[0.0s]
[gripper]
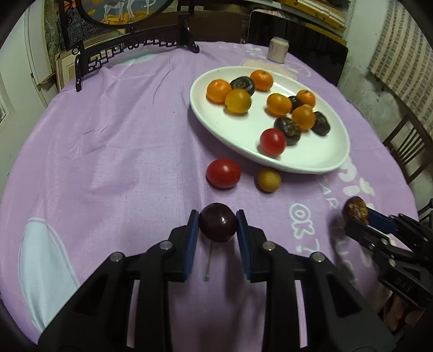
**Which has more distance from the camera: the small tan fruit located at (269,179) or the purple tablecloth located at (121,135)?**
purple tablecloth

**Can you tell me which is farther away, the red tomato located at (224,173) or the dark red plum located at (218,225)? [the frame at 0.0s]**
red tomato

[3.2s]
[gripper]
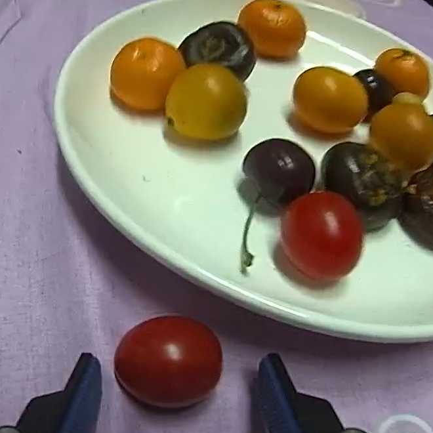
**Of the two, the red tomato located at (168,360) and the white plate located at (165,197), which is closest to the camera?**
red tomato

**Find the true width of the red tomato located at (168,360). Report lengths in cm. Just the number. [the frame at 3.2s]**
3.3

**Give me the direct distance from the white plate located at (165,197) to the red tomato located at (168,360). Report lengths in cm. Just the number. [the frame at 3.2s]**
7.5

